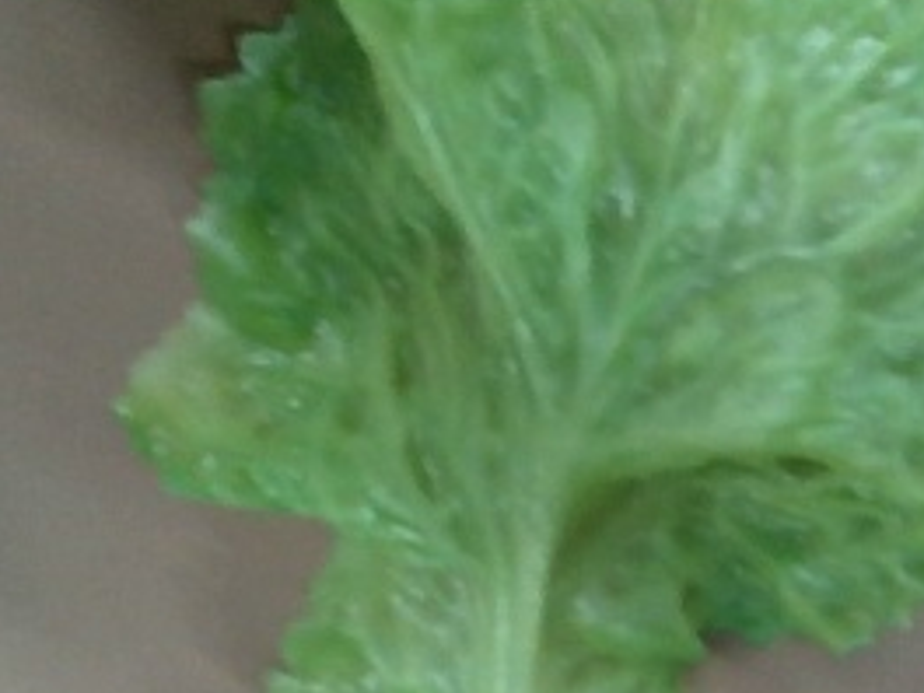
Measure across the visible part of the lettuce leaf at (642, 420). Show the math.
Actual size ≈ 10.8 cm
Opposite edges: (246, 43), (867, 635)
Size in the image = √((867 - 246)² + (635 - 43)²) = 858 px
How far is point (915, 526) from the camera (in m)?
0.168
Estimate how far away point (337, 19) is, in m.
0.162
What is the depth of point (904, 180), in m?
0.149
